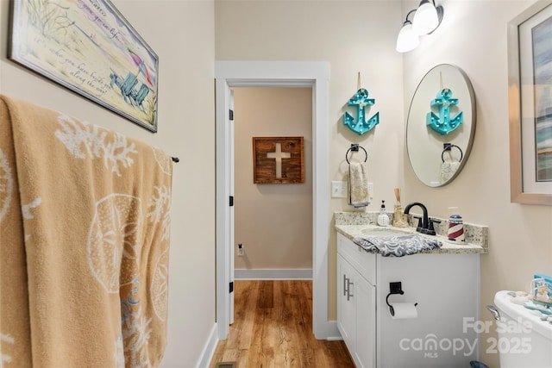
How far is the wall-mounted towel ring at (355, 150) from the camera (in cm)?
192.9
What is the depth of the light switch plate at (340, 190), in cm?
192.9
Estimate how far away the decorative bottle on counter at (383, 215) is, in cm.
182.4
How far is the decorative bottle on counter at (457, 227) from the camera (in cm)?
130.2
